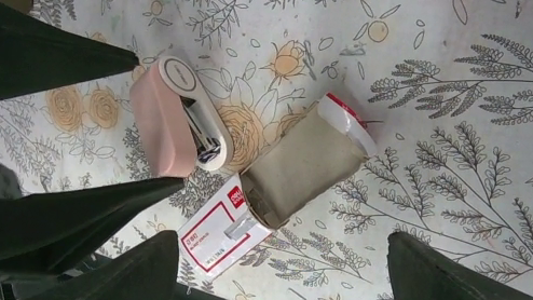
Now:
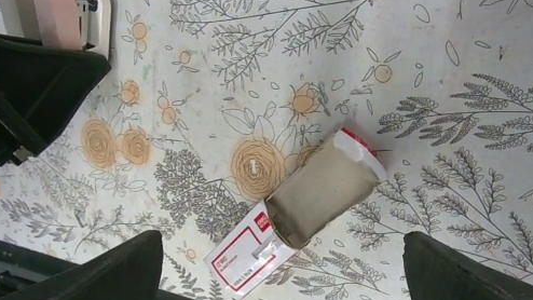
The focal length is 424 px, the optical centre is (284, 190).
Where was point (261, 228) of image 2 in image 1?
[235, 204]
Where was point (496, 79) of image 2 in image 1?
[510, 41]
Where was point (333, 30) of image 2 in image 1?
out of view
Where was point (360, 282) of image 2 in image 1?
[342, 268]
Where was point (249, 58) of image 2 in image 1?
[228, 10]
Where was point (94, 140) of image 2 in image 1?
[60, 100]
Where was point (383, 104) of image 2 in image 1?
[377, 67]
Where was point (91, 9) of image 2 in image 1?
moved
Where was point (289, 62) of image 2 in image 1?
[272, 15]
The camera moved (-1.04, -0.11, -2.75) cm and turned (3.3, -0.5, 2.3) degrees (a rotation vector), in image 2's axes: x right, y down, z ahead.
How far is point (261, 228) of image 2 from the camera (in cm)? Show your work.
Same point in image 1: (235, 204)
Lens distortion: small
With the camera's turn undone = (235, 204) rotated by (-3.3, 0.5, -2.3) degrees = (240, 230)
Shift in x = 240 - 261 = -21 px
Pixels from centre = 240 - 284 = -44 px
Depth = (focal length * move right - pixels from centre * move ahead) / shift = (424 * (-1.04) - (-44) * (-2.75)) / (-21) = (-440.96 - 121) / (-21) = -561.96 / (-21) = 26.8 cm
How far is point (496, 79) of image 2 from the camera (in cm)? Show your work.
Same point in image 1: (510, 41)
Lens distortion: small
With the camera's turn undone = (510, 41) rotated by (-3.3, 0.5, -2.3) degrees = (505, 58)
Shift in y = 58 - 79 = -21 px
Pixels from centre = 58 - 190 = -132 px
Depth = (focal length * move down - pixels from centre * move ahead) / shift = (424 * (-0.11) - (-132) * (-2.75)) / (-21) = (-46.64 - 363) / (-21) = -409.64 / (-21) = 19.5 cm
